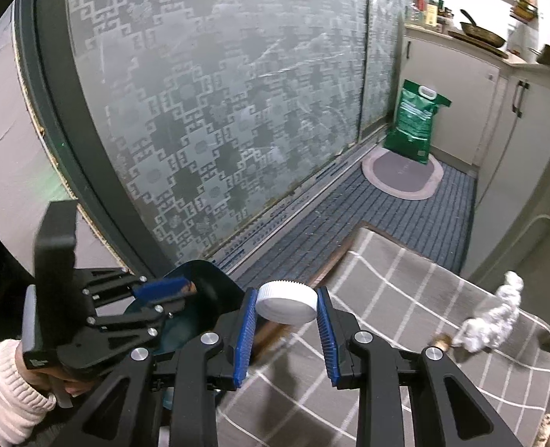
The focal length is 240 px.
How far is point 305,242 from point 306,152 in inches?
11.67

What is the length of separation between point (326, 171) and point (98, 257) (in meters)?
0.782

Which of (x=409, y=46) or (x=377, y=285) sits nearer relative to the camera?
(x=377, y=285)

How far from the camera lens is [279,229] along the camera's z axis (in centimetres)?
78.2

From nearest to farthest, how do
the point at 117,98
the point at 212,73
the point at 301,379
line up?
the point at 301,379
the point at 117,98
the point at 212,73

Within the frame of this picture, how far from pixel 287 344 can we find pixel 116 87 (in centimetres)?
39.4

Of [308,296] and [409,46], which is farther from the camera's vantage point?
[409,46]

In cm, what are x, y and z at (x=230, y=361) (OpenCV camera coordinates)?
(-1.6, 4.8, 7.2)

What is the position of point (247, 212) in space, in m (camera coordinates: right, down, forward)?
(-0.076, -0.030, 0.651)

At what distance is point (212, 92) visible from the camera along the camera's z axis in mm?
390

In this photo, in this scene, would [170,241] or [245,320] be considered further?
[170,241]

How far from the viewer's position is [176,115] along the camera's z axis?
0.363 meters

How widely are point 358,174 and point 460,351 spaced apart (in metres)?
0.989

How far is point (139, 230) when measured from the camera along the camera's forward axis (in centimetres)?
40.6

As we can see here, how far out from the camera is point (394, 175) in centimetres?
101.7

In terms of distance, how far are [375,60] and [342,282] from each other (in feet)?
3.674

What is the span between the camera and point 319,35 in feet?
1.599

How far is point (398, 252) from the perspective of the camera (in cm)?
18.8

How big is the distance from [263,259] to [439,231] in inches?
26.83

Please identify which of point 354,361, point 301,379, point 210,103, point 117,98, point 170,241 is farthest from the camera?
point 170,241

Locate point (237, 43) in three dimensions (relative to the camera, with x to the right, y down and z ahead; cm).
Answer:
(-7.7, -34.9, 36.1)

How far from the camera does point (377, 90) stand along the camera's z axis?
99.5 cm

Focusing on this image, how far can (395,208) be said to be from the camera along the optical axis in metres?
0.867
